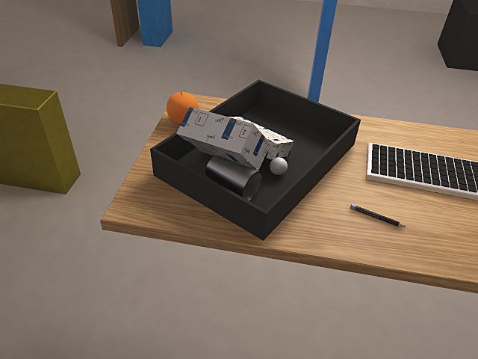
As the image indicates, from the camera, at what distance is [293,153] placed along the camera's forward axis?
1006mm

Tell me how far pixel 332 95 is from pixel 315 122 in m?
1.81

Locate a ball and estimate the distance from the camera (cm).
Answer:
(278, 166), 91.8 cm

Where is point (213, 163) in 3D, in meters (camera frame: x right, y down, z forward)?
(-0.053, -0.034, 0.875)

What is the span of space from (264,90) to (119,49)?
240.7cm

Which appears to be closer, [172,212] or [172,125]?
[172,212]

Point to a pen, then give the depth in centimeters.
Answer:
(376, 215), 85.2 centimeters

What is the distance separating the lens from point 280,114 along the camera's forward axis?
1.13 m

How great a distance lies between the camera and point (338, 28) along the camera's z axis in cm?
365.8

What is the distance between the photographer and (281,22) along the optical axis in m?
3.72

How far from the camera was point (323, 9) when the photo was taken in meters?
1.95

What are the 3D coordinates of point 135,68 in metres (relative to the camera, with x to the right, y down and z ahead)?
(-0.738, -0.792, 2.975)

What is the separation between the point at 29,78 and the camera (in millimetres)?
2813

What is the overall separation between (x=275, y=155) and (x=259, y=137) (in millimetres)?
105

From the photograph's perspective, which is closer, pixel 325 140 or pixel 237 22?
pixel 325 140

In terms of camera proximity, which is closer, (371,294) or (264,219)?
(264,219)

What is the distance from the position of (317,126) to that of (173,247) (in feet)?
3.13

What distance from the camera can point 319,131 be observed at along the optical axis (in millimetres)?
1080

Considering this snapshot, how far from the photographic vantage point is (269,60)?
3136 millimetres
